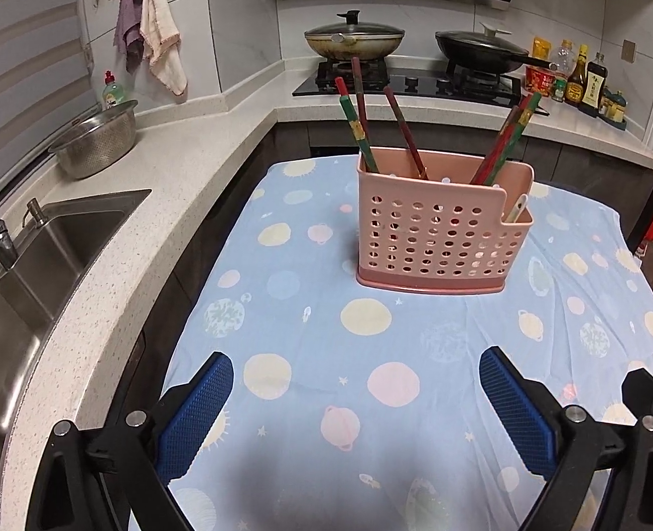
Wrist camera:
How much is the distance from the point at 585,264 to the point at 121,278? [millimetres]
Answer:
632
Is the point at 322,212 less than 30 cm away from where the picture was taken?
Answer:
No.
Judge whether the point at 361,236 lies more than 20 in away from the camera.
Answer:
No.
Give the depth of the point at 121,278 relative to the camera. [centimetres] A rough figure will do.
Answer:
31
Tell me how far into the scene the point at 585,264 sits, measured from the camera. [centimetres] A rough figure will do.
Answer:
34
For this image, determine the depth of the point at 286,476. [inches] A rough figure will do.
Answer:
9
